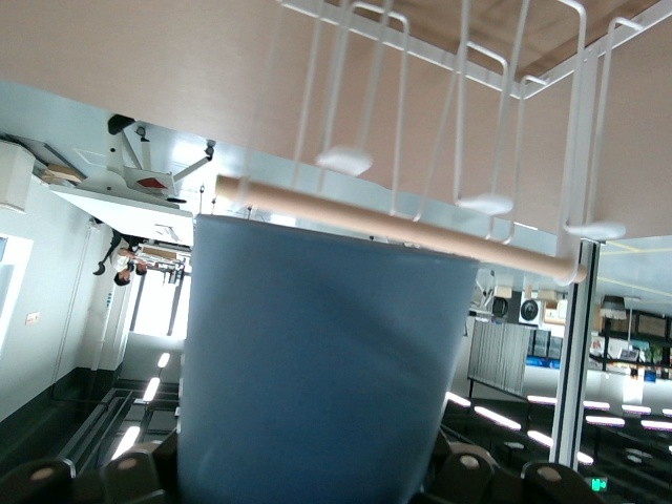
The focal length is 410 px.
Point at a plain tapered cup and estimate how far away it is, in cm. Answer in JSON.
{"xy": [315, 368], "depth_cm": 8.8}
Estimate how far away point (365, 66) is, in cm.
36.9
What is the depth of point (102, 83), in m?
0.493
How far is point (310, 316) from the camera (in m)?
0.086
